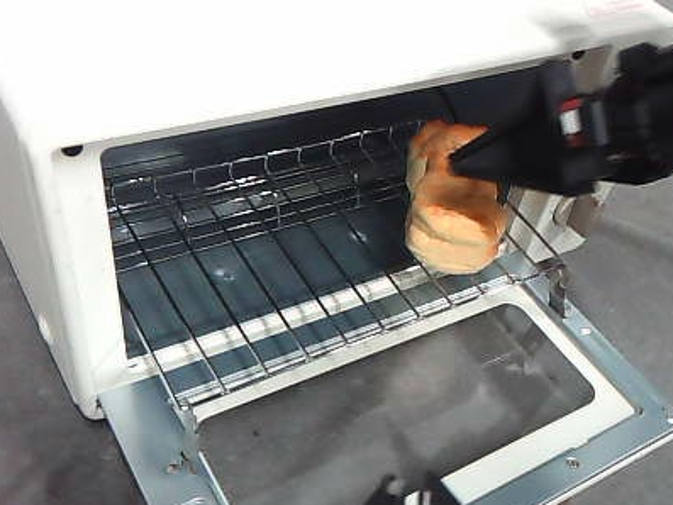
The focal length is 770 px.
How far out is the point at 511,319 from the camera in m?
0.532

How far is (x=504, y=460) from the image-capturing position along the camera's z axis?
40.5 cm

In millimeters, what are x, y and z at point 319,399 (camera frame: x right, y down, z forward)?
(-10, 89, 463)

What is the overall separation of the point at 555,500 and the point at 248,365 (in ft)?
0.599

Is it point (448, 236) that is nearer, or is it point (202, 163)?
point (448, 236)

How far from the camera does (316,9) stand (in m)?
0.378

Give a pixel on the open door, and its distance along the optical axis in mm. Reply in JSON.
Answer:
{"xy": [417, 404], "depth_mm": 468}

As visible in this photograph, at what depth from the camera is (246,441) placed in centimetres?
43.6

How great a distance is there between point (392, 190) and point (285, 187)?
3.22 inches

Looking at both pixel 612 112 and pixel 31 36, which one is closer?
pixel 31 36

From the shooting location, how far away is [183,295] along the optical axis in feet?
1.566

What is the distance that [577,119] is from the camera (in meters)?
0.362

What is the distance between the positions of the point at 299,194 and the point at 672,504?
32.8 cm

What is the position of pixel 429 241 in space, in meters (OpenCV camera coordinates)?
(0.052, -0.006, 0.432)

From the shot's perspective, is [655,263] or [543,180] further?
[655,263]

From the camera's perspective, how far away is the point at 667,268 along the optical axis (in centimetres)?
59.7

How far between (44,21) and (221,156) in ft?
0.790

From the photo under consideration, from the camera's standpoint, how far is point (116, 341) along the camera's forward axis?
37.8cm
